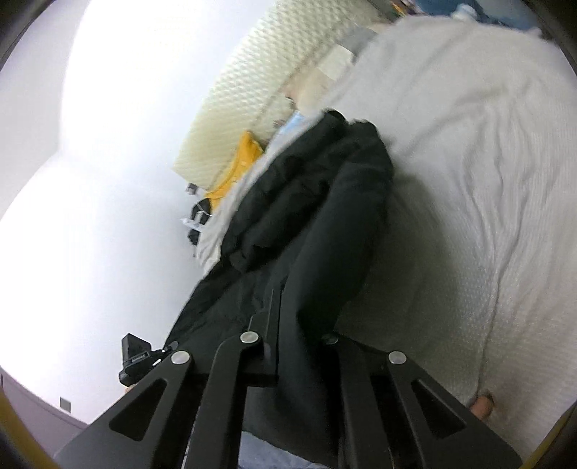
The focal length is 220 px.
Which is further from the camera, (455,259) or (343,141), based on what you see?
(343,141)

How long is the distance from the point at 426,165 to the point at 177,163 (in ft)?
5.443

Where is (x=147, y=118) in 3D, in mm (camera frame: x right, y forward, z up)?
(-1039, 1228, 887)

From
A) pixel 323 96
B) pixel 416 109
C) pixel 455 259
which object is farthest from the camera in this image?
pixel 323 96

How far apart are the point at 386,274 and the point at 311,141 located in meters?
0.255

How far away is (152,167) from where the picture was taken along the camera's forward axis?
157.4 cm

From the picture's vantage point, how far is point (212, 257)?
46.80 inches

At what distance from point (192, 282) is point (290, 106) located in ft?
4.934

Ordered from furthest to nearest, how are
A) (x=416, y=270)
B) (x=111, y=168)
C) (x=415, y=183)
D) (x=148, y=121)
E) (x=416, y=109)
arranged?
(x=111, y=168)
(x=148, y=121)
(x=416, y=109)
(x=415, y=183)
(x=416, y=270)

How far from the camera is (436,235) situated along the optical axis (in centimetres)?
23.3

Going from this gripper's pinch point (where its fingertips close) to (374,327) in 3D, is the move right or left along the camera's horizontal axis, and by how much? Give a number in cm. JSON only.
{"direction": "right", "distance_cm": 10.7}

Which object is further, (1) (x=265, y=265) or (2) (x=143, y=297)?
(2) (x=143, y=297)

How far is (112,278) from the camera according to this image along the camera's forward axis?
4.245 ft

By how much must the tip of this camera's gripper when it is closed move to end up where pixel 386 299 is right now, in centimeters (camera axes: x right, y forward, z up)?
(12.2, 12.1, -4.0)

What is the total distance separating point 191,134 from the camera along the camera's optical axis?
1300 millimetres

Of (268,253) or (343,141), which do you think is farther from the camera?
(268,253)

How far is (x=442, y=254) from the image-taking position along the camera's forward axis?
219mm

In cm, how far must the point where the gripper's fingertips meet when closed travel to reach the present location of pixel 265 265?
32.8

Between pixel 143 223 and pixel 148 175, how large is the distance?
42.2 centimetres

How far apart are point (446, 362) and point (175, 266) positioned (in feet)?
6.139

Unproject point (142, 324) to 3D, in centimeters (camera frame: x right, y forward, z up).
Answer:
(-106.5, 129.5, -63.7)

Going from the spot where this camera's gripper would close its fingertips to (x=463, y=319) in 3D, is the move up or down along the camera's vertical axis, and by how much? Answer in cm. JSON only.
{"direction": "down", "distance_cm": 5.1}

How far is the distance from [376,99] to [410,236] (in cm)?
42.9

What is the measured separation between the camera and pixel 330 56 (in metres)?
0.753

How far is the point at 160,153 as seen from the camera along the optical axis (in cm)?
147.6

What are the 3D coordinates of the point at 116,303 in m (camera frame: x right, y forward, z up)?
(-1.276, 1.239, -0.488)

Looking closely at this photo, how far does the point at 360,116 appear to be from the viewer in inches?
20.12
